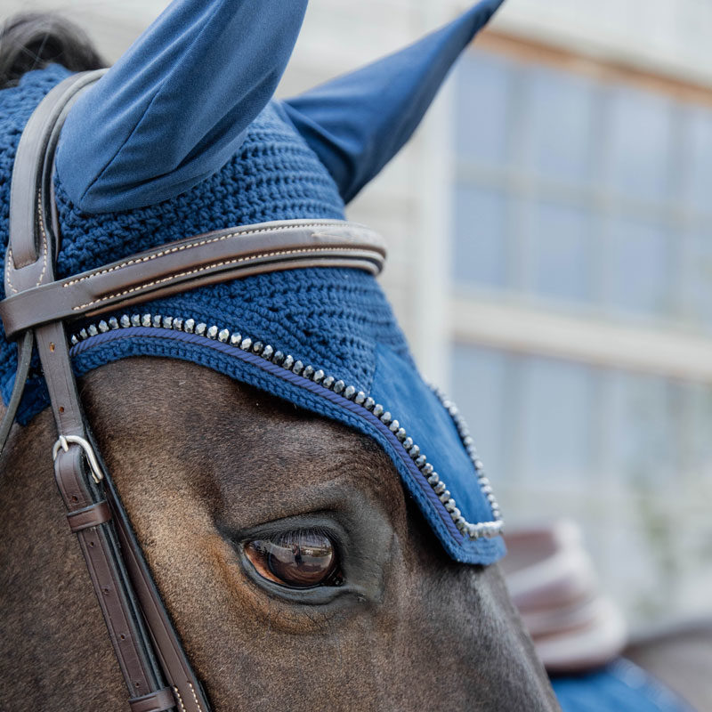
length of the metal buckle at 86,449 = 2.4 cm.
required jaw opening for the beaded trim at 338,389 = 0.5 cm.
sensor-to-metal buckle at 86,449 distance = 60.3 cm.
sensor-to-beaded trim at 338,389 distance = 61.6 cm.
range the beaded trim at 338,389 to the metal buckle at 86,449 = 10.8 cm.
